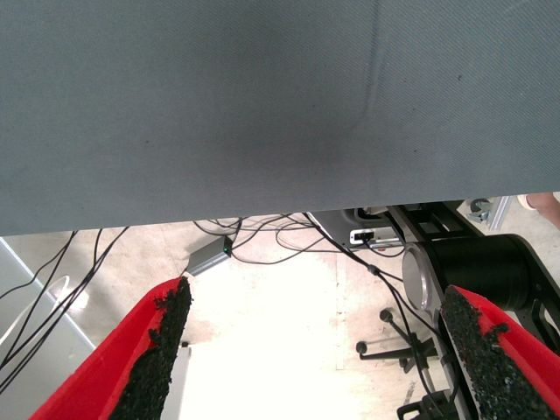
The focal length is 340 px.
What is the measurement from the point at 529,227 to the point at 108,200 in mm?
1724

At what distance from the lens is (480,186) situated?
0.22m

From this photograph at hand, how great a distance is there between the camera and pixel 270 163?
0.20m

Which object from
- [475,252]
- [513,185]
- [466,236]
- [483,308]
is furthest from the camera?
[466,236]

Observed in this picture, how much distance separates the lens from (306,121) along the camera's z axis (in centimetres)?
18.9

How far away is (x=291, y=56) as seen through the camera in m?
0.17

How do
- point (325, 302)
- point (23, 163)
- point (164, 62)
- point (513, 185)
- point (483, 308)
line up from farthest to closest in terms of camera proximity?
1. point (325, 302)
2. point (513, 185)
3. point (23, 163)
4. point (164, 62)
5. point (483, 308)

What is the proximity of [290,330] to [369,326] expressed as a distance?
447 millimetres

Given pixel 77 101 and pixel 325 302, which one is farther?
pixel 325 302

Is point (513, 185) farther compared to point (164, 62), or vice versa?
point (513, 185)

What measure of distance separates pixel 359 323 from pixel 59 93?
192.0 centimetres

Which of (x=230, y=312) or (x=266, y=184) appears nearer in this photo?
(x=266, y=184)

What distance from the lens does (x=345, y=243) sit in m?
1.04

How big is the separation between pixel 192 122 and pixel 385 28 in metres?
0.11

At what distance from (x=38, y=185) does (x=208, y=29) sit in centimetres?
14.4

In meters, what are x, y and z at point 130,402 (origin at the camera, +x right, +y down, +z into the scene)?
(-0.029, 0.035, 0.062)

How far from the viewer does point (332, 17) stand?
156mm

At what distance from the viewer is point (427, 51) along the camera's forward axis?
0.17 m

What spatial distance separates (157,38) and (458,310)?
166 mm

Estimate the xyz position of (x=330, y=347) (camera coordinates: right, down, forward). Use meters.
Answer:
(0.267, 0.811, 2.047)

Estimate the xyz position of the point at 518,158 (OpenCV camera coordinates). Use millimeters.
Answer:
(145, -34, 211)

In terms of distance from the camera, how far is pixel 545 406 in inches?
2.46

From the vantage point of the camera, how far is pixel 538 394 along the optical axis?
0.06m
